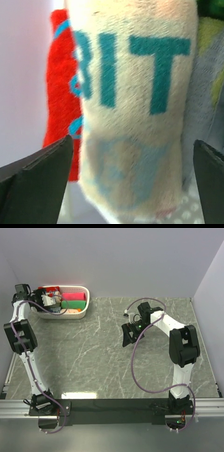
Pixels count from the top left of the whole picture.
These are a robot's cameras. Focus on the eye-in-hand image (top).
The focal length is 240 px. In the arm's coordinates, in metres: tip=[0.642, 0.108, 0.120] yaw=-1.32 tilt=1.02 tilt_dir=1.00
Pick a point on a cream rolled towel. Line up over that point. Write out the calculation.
Cream rolled towel: pixel (130, 103)
Going straight down, the gripper lands at: (132, 145)
Offset right in the picture: about 0.009 m
Offset up in the picture: about 0.029 m
Picture right, in the arm's axes = (cos(yaw), sin(yaw)) = (cos(-1.32), sin(-1.32)) = (0.248, -0.969)
Picture up, in the arm's axes = (-sin(yaw), cos(yaw)) = (0.969, 0.248)
Move = offset right * picture right + offset up * picture up = 0.009 * (0.248, -0.969) + 0.029 * (0.969, 0.248) = (0.030, -0.002) m
Goal = tip + move = (0.642, 0.108) + (0.030, -0.002) = (0.672, 0.106) m
Length of the move = sqrt(0.030^2 + (-0.002)^2) = 0.030 m
Already lined up (within 0.02 m)? 0.030 >= 0.02, so no
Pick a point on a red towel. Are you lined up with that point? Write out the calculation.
Red towel: pixel (63, 84)
Going straight down, the gripper lands at: (132, 145)
Offset right in the picture: about -0.063 m
Offset up in the picture: about 0.034 m
Picture right, in the arm's axes = (cos(yaw), sin(yaw)) = (cos(-1.32), sin(-1.32)) = (0.248, -0.969)
Picture up, in the arm's axes = (-sin(yaw), cos(yaw)) = (0.969, 0.248)
Move = offset right * picture right + offset up * picture up = -0.063 * (0.248, -0.969) + 0.034 * (0.969, 0.248) = (0.017, 0.069) m
Goal = tip + move = (0.642, 0.108) + (0.017, 0.069) = (0.659, 0.177) m
Length of the move = sqrt(0.017^2 + 0.069^2) = 0.071 m
Lined up (within 0.02 m)? 0.071 >= 0.02, so no
